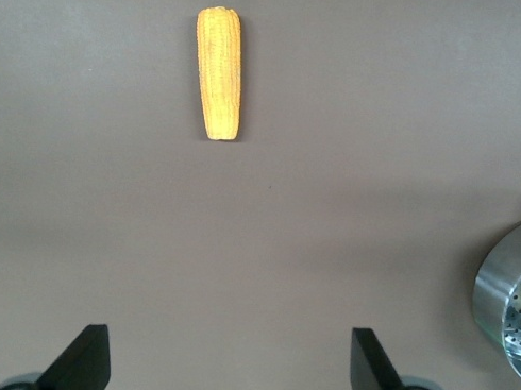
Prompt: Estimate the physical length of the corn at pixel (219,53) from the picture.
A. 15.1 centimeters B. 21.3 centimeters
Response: A. 15.1 centimeters

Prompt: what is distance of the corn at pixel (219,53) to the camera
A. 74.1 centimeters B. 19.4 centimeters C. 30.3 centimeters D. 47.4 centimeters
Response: D. 47.4 centimeters

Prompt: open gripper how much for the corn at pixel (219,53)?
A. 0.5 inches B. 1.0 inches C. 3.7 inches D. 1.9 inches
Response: D. 1.9 inches

